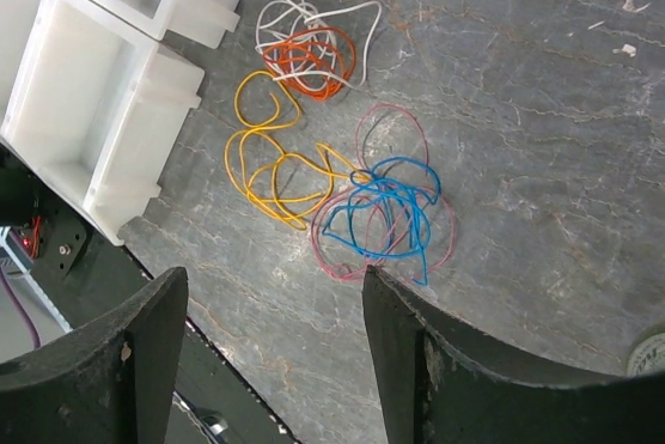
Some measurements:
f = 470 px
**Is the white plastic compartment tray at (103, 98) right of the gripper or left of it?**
left

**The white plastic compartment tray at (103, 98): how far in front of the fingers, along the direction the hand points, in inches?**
11.8

